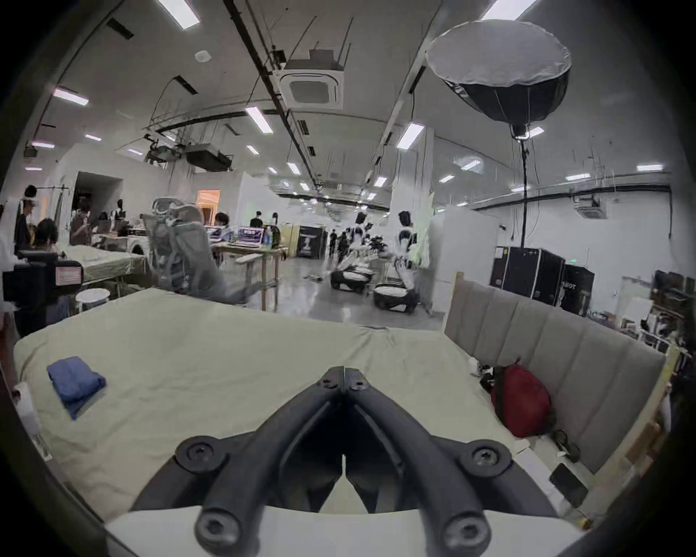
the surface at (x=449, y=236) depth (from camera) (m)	2.91
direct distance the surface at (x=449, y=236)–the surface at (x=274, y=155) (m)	6.89
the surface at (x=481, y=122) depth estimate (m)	3.55
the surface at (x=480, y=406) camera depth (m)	0.50
